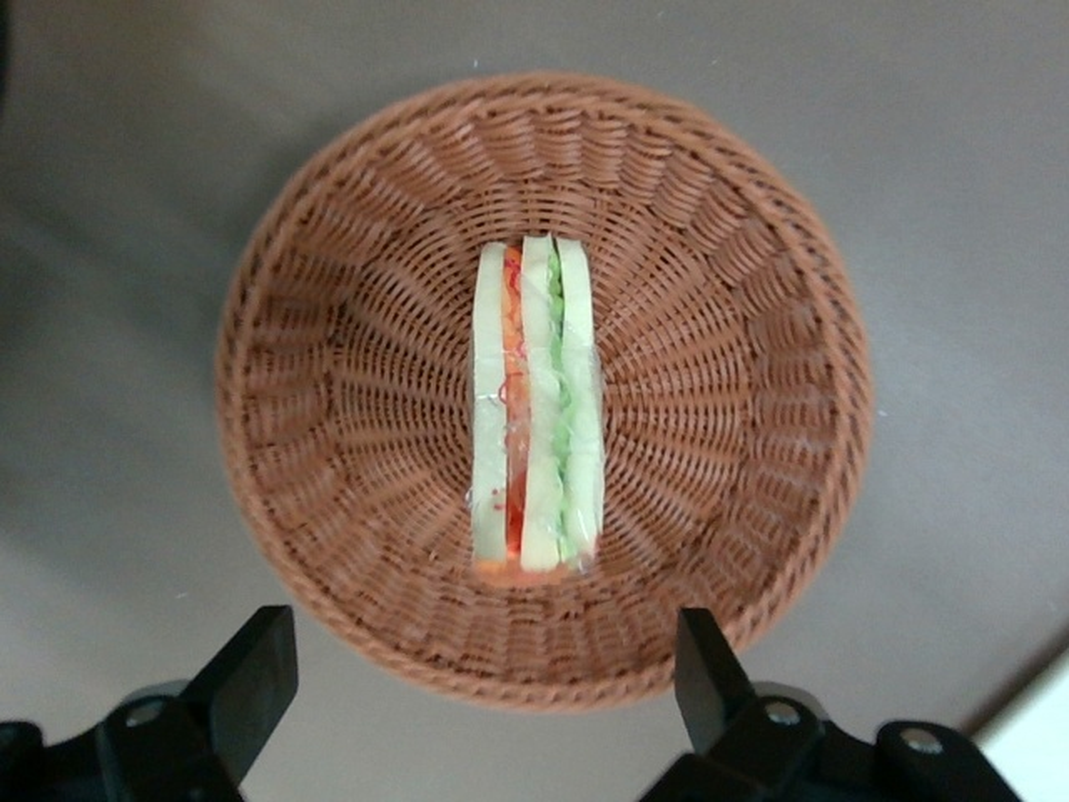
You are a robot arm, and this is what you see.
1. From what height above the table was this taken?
The camera is at 0.335 m.
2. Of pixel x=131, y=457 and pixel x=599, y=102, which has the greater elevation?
Pixel x=599, y=102 is higher.
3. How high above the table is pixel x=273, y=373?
Its height is 0.037 m.
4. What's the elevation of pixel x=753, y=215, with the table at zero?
It's 0.051 m up.
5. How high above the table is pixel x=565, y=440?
It's 0.100 m up.
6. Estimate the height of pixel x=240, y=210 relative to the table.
It's 0.000 m up.
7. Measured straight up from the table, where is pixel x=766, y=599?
It's 0.060 m up.
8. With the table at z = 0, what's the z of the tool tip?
The tips are 0.189 m up.
